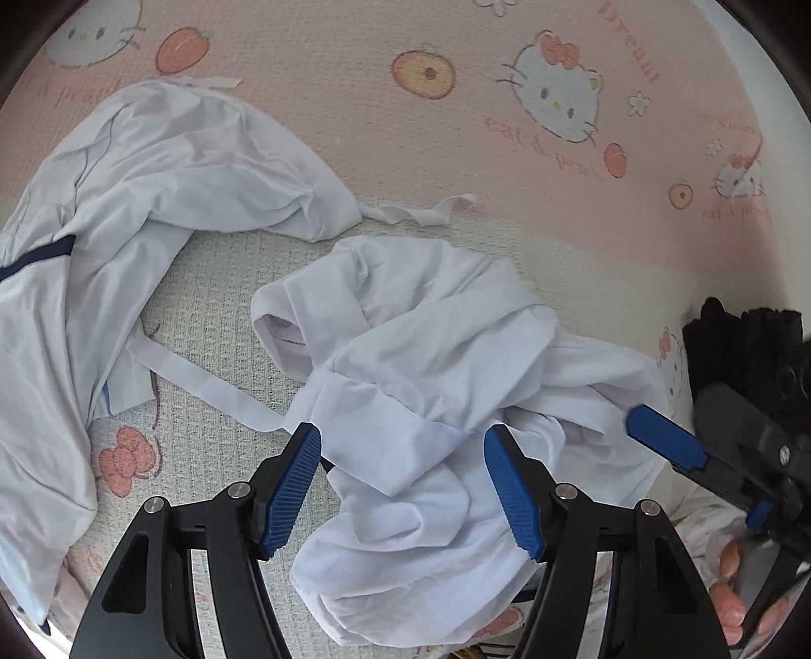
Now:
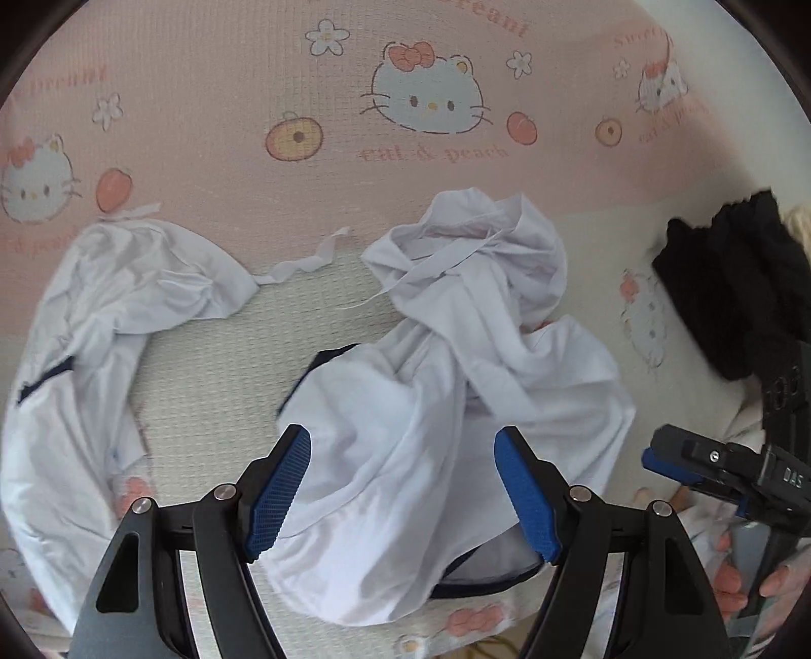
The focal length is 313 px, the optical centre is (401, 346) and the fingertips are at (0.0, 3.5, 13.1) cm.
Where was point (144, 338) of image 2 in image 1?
[187, 236]
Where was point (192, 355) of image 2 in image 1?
[253, 276]
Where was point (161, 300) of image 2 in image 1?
[235, 190]
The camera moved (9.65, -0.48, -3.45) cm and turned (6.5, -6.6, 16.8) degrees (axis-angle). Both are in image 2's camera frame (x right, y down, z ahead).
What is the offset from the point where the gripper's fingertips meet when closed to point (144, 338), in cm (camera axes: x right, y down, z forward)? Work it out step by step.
Match in image 1: (187, 236)
Lens distortion: too large to triangulate
Depth ≈ 19.7 cm
Right of the camera ≈ -21.5 cm
Down from the camera ≈ -0.6 cm
Offset = (right, down, depth) − fingertips = (-21.5, -0.6, 19.7) − (0.0, 3.5, 13.1) = (-21.5, -4.1, 6.6) cm
If I closed now, would that point be between the fingertips? no
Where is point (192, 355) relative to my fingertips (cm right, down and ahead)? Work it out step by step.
Match in image 1: (253, 276)
Lens distortion: too large to triangulate
Depth ≈ 21.4 cm
Right of the camera ≈ -17.0 cm
Down from the camera ≈ 0.7 cm
Offset = (right, down, depth) − fingertips = (-17.0, 0.7, 21.4) − (0.0, 3.5, 13.1) = (-17.0, -2.8, 8.3) cm
If I closed now, would that point be between the fingertips? no
